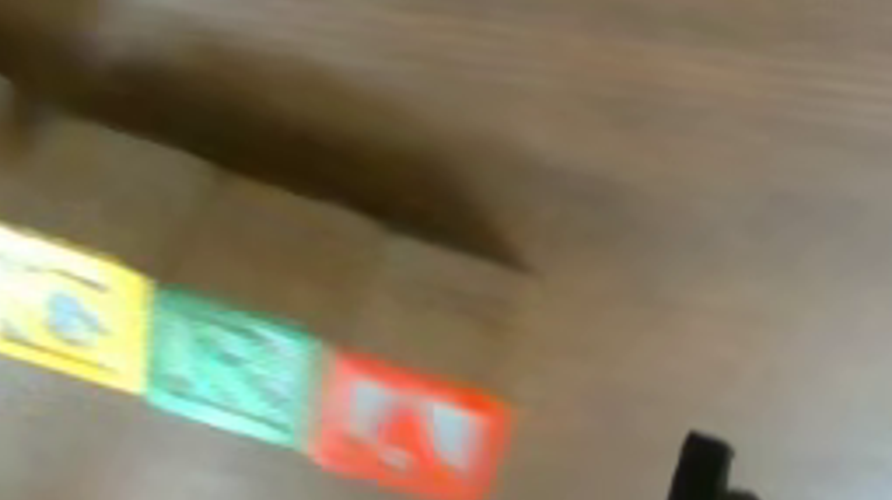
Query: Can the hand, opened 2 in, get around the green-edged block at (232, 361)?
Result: yes
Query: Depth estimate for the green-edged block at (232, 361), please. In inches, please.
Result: about 7.3 in
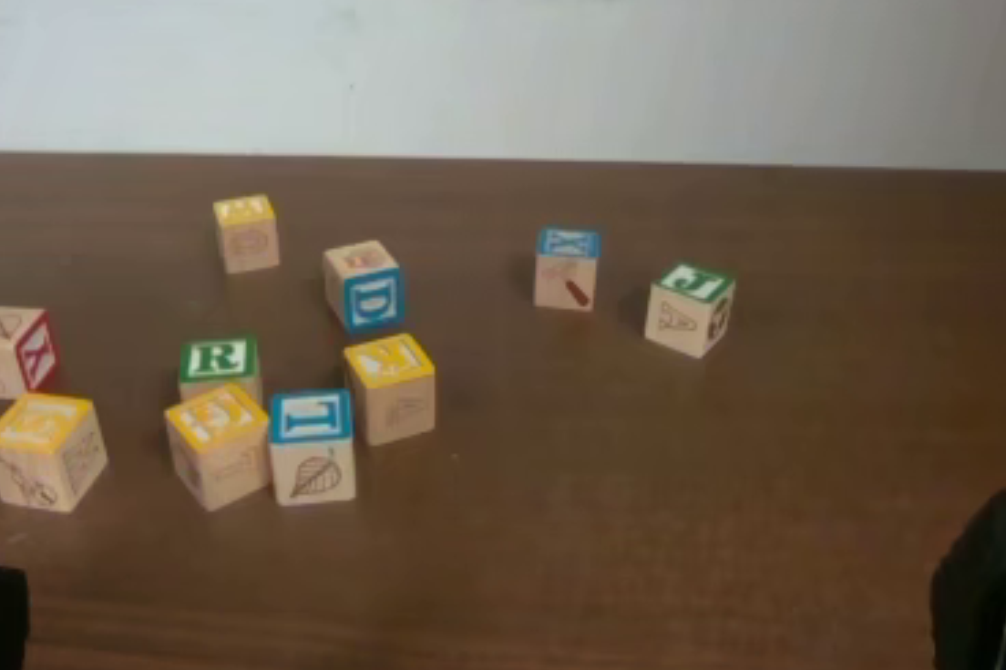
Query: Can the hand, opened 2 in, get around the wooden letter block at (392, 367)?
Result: yes
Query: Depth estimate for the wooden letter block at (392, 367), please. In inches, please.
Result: about 14.4 in
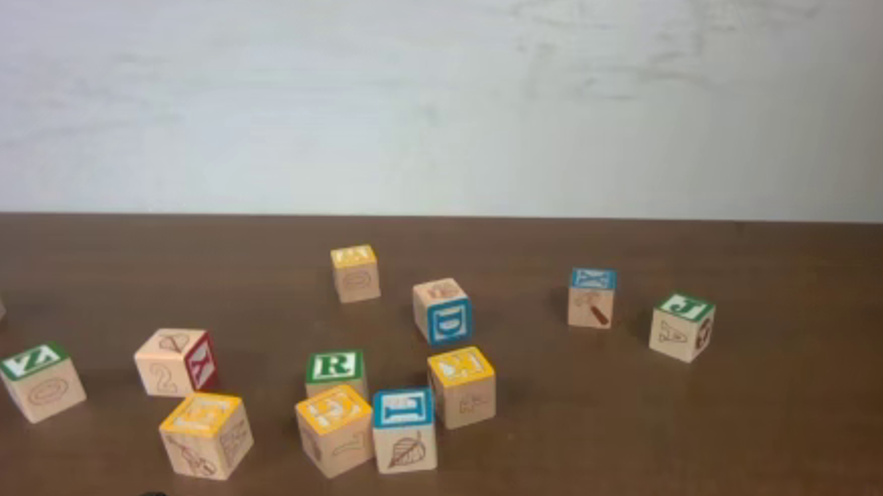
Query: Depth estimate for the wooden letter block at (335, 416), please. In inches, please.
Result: about 13.1 in
